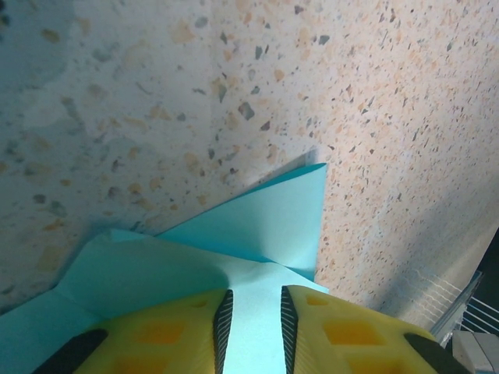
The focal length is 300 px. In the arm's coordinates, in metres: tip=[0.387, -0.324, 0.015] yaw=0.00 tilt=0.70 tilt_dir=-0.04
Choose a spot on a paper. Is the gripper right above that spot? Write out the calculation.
Paper: pixel (270, 224)
Spot straight below the gripper: (244, 289)
Error right in the picture ~ 0.010 m
Error up in the picture ~ 0.021 m
Picture right, in the arm's axes = (cos(yaw), sin(yaw)) = (cos(0.00), sin(0.00)) = (1.000, 0.000)
Picture up, in the arm's axes = (-sin(yaw), cos(yaw)) = (0.000, 1.000)
Move = error right * picture right + error up * picture up = 0.010 * (1.000, 0.000) + 0.021 * (0.000, 1.000) = (0.010, 0.021) m
Goal = tip + move = (0.387, -0.324) + (0.010, 0.021) = (0.397, -0.303) m
Length of the move = sqrt(0.010**2 + 0.021**2) = 0.023 m
Lined up (within 0.02 m)? 0.023 >= 0.02, so no
